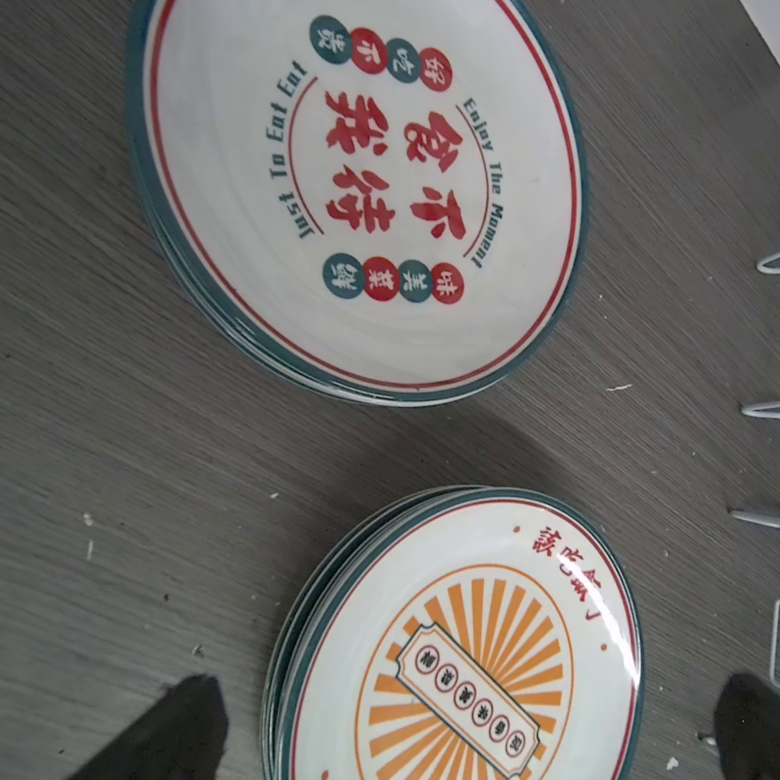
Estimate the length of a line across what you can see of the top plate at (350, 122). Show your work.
Actual span ≈ 19.3 cm
Edge pixels: (144, 188), (582, 188)
Apparent span = 582 − 144 = 438 px
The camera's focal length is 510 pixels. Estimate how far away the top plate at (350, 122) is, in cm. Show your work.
Depth = focal length × actual span ÷ apparent span = 510 × 19.3 ÷ 438 = 22.5 cm
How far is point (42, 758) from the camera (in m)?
0.19
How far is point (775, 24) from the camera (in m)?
0.44
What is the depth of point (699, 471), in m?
0.37
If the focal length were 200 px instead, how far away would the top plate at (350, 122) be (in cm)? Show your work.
Depth = focal length × actual span ÷ apparent span = 200 × 19.3 ÷ 438 = 8.8 cm
